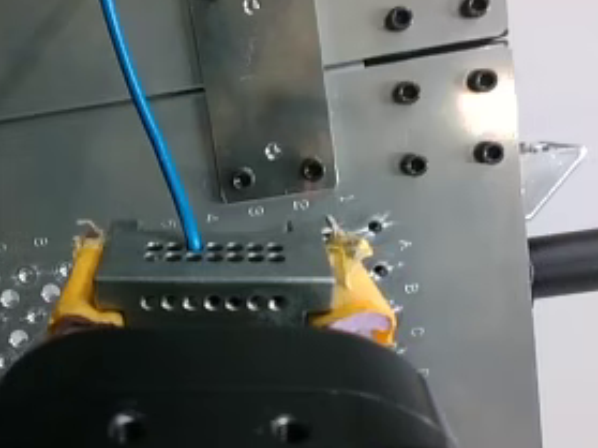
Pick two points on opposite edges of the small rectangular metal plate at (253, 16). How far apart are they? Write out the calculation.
Actual size ≈ 5.2 cm
Opposite edges: (205, 84), (322, 68)
Apparent size = √((322 − 205)² + (84 − 68)²) = 118 px
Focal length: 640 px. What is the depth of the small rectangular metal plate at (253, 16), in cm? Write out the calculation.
Distance from the camera = focal length × actual size / apparent size = 640 × 5.2 / 118 = 28.2 cm
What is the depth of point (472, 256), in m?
0.298
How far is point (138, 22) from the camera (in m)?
0.293
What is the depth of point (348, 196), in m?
0.298
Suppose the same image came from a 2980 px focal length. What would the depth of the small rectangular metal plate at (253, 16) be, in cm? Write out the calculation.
Distance from the camera = focal length × actual size / apparent size = 2980 × 5.2 / 118 = 131.3 cm
